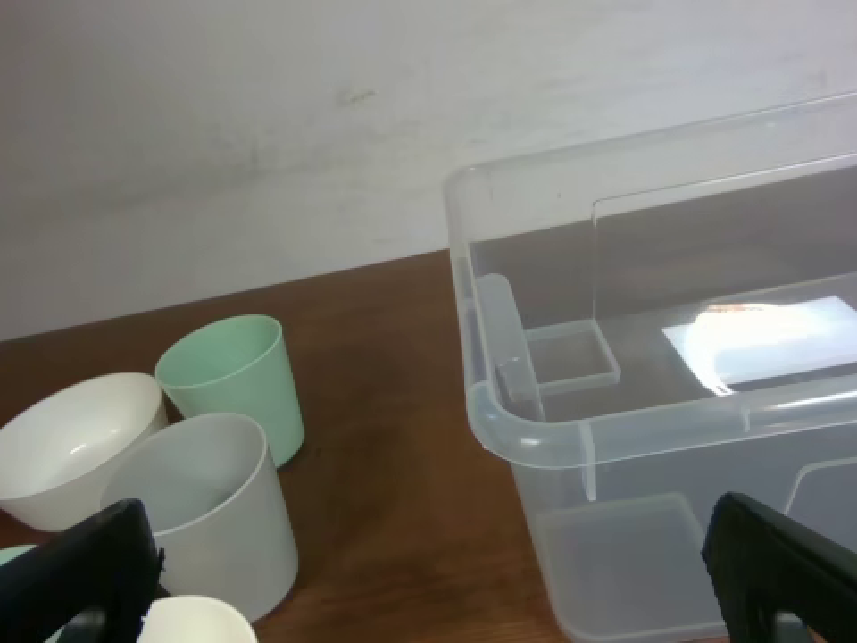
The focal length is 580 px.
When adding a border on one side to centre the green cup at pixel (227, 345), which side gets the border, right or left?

left

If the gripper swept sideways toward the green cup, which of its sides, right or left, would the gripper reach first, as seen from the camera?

right

